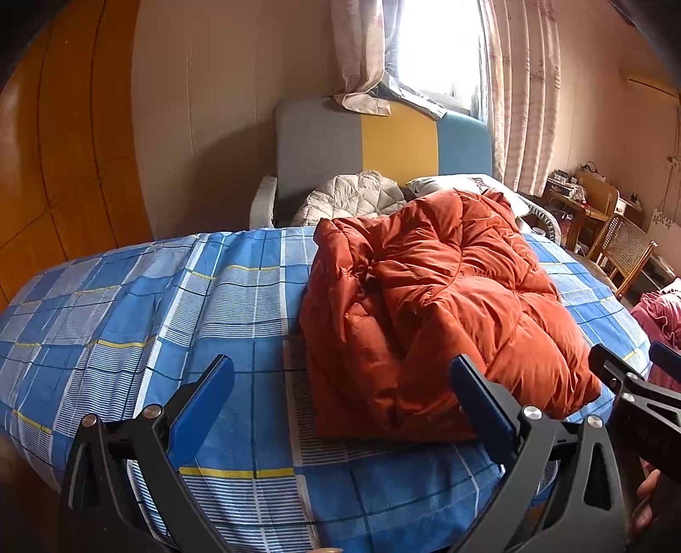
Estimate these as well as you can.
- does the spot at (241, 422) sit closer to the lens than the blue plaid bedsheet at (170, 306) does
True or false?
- True.
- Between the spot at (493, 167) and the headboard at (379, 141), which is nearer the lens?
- The headboard at (379, 141).
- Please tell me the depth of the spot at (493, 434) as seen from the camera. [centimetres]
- 6.4 centimetres.
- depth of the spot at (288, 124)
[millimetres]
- 931 millimetres.
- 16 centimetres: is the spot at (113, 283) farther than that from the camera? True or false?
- True.
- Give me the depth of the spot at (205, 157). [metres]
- 1.175 metres.
